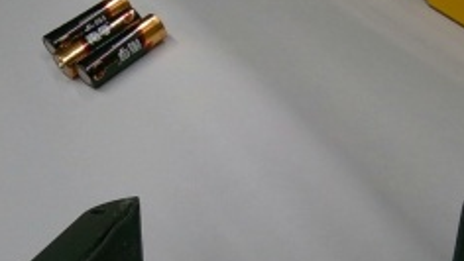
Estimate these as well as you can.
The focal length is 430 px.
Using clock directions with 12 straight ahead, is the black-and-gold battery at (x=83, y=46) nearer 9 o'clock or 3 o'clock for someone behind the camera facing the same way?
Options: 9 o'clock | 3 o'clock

9 o'clock

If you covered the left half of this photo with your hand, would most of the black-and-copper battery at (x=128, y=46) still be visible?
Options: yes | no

no

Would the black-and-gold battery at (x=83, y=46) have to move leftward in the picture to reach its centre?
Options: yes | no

no

